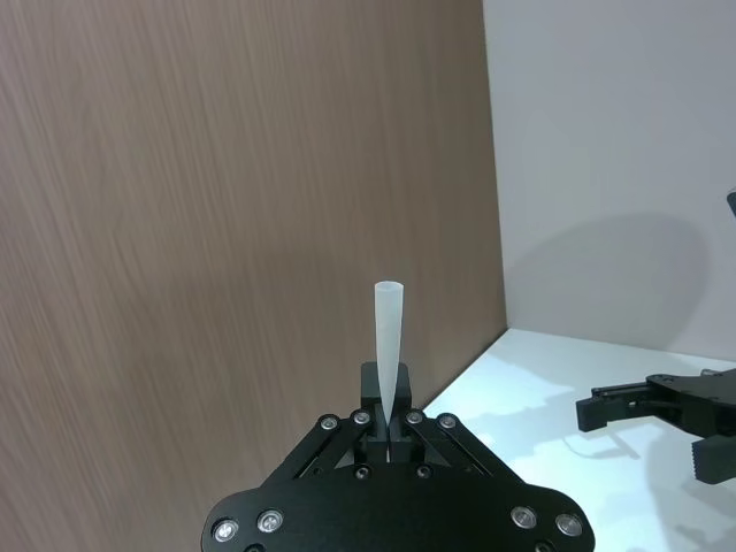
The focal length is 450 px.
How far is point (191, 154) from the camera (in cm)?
38.9
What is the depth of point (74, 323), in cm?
33.3
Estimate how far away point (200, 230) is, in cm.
40.2
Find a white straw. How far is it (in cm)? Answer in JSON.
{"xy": [389, 292], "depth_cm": 15.1}
